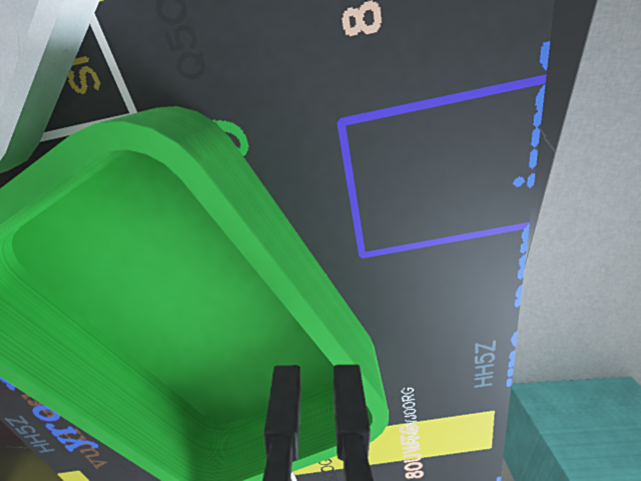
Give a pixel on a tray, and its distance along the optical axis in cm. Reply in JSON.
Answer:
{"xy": [169, 300], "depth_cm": 16.3}

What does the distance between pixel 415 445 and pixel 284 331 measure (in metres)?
0.141

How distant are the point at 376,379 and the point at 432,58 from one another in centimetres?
13.6

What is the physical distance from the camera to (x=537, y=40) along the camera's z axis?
11.7cm

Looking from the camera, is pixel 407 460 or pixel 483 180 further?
pixel 407 460

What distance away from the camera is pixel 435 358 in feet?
0.627

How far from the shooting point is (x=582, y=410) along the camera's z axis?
3.462ft

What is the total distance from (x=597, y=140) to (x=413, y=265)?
35.23 inches

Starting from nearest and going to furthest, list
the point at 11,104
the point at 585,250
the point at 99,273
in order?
the point at 11,104
the point at 99,273
the point at 585,250

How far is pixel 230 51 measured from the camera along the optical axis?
4.59 inches

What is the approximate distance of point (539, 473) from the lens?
1.017 metres

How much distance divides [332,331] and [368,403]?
0.144 feet

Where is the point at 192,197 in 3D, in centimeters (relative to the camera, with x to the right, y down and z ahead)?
(-5.4, -1.8, 13.9)

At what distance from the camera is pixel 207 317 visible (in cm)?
16.9

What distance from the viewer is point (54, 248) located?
14.8cm

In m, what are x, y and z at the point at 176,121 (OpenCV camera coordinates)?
(-0.046, -0.038, 0.105)

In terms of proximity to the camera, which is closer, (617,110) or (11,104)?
(11,104)

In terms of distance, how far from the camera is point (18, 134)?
115mm
